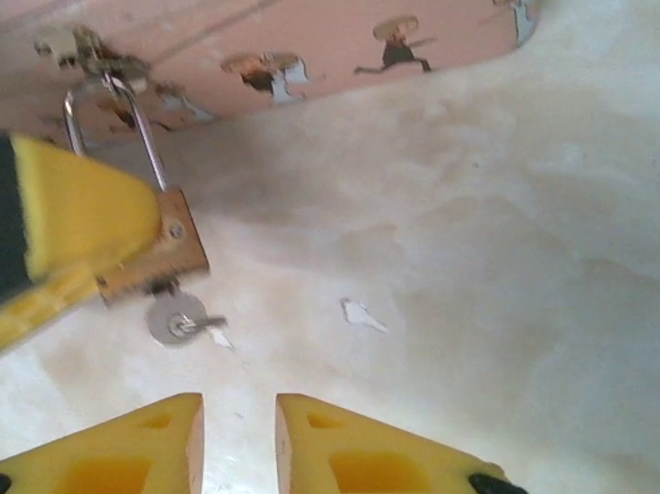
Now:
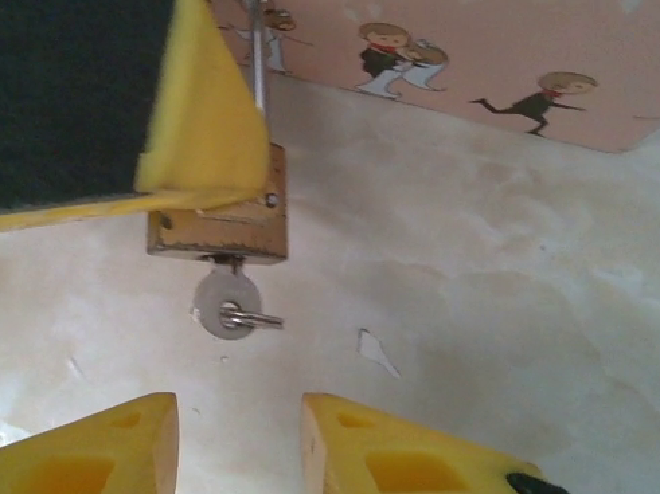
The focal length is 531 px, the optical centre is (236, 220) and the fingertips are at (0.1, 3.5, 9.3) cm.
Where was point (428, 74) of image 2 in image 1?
[300, 71]
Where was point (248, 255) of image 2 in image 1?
[178, 278]
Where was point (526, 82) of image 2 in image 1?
[369, 42]
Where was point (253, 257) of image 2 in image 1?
[182, 278]
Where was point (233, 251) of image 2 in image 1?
[162, 280]
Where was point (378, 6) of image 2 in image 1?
[214, 49]
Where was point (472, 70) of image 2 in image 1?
[322, 54]
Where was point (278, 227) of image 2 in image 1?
[192, 248]
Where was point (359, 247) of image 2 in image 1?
[319, 232]
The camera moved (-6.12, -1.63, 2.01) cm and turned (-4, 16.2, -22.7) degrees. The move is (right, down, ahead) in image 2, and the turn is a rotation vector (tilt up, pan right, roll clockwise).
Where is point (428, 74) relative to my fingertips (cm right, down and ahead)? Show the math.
In image 1: (300, 71)
Lens distortion: small
Corrected for the turn = (300, 71) rotated by (4, -16.2, 22.7) degrees = (213, 40)
Shift in x = 213 - 428 = -215 px
Pixels from centre = 213 - 236 = -23 px
Depth = (focal length * move right - pixels from centre * move ahead) / shift = (531 * (-6.12) - (-23) * 2.01) / (-215) = (-3249.72 - (-46.23)) / (-215) = -3203.49 / (-215) = 14.9 cm
Right of the camera = (x - centre x) * depth / focal length = (428 - 236) * 14.9 / 531 = 5.4 cm
Down from the camera = (y - centre y) * depth / focal length = (74 - 220) * 14.9 / 531 = -4.1 cm
Offset = (right, down, depth) - fingertips = (5.4, -4.1, 14.9) - (0.1, 3.5, 9.3) = (5.3, -7.6, 5.6) cm
Between the fingers? no
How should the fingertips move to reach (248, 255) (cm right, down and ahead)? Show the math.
In image 1: (178, 278)
Lens distortion: small
Corrected for the turn = (178, 278) rotated by (4, -16.2, 22.7) degrees = (9, 185)
Shift in x = 9 - 248 = -239 px
Pixels from centre = 9 - 236 = -227 px
Depth = (focal length * move right - pixels from centre * move ahead) / shift = (531 * (-6.12) - (-227) * 2.01) / (-239) = (-3249.72 - (-456.27)) / (-239) = -2793.45 / (-239) = 11.7 cm
Right of the camera = (x - centre x) * depth / focal length = (248 - 236) * 11.7 / 531 = 0.3 cm
Down from the camera = (y - centre y) * depth / focal length = (255 - 220) * 11.7 / 531 = 0.8 cm
Offset = (right, down, depth) - fingertips = (0.3, 0.8, 11.7) - (0.1, 3.5, 9.3) = (0.2, -2.7, 2.4) cm
Between the fingers? no
